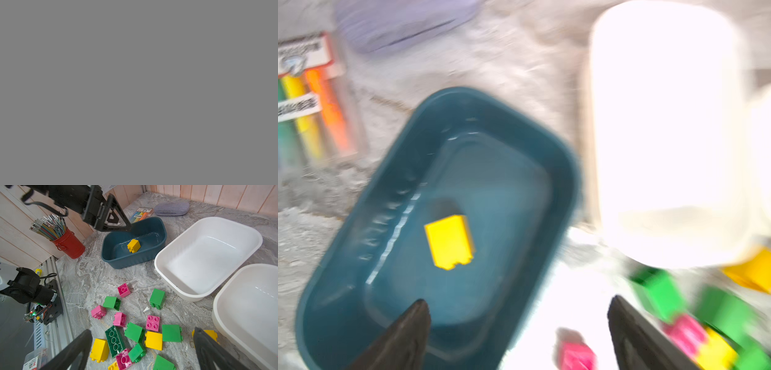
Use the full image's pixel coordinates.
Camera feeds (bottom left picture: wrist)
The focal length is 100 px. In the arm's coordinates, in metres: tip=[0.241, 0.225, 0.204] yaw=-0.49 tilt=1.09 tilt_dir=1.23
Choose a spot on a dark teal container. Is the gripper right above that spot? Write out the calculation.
Dark teal container: pixel (128, 260)
Going straight down, the gripper lands at: (162, 343)
Offset right in the image: about -0.084 m
Offset up in the image: about 0.232 m
Image right, in the arm's axes = (cos(yaw), sin(yaw)) = (cos(-0.49), sin(-0.49)) = (0.882, -0.471)
Image up, in the arm's axes = (-sin(yaw), cos(yaw)) = (0.471, 0.882)
Move = offset right * image right + offset up * image up = -0.084 * (0.882, -0.471) + 0.232 * (0.471, 0.882) = (0.035, 0.244) m
Target = tip + move = (0.241, 0.225) + (0.035, 0.244) = (0.276, 0.469) m
Distance to move = sqrt(0.035^2 + 0.244^2) = 0.246 m
Lined up (within 0.02 m)? 0.246 >= 0.02, so no
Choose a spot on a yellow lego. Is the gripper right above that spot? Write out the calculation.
Yellow lego: pixel (133, 246)
Going straight down, the gripper lands at: (162, 343)
Offset right in the image: about -0.068 m
Offset up in the image: about 0.302 m
Image right, in the arm's axes = (cos(yaw), sin(yaw)) = (cos(-0.49), sin(-0.49)) = (0.882, -0.471)
Image up, in the arm's axes = (-sin(yaw), cos(yaw)) = (0.471, 0.882)
Move = offset right * image right + offset up * image up = -0.068 * (0.882, -0.471) + 0.302 * (0.471, 0.882) = (0.082, 0.298) m
Target = tip + move = (0.241, 0.225) + (0.082, 0.298) = (0.323, 0.523) m
Distance to move = sqrt(0.082^2 + 0.298^2) = 0.309 m
Lined up (within 0.02 m)? 0.309 >= 0.02, so no
